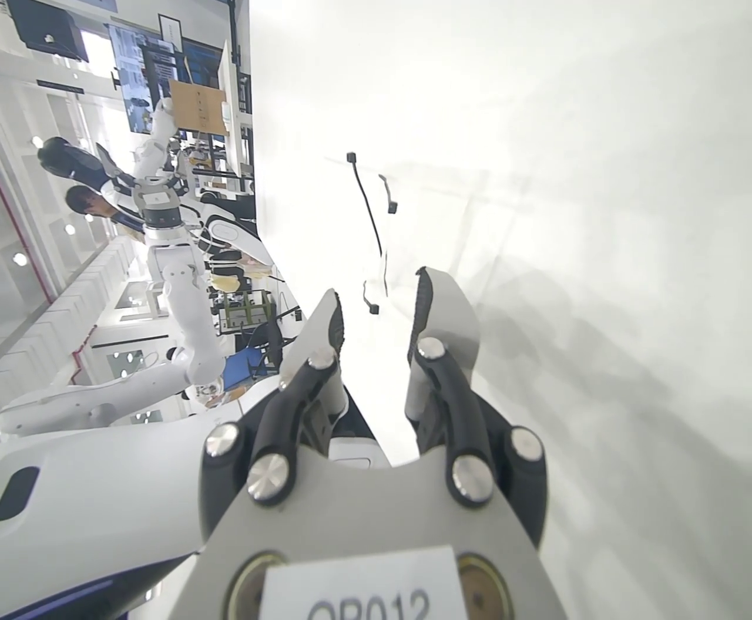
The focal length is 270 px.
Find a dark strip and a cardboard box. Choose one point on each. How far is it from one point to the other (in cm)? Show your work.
Dark strip: pixel (134, 341), depth ~ 445.9 cm
Cardboard box: pixel (197, 106), depth ~ 143.2 cm
Difference in the image plane ~ 369.0 cm
Depth difference = 445.9 - 143.2 = 302.7 cm
Total distance = sqrt(difference in the image plane**2 + depth difference**2) = sqrt(369.0**2 + 302.7**2) = 477.3 cm
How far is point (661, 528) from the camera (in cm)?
7.9
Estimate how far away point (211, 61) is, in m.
3.368
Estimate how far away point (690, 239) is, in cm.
6.8
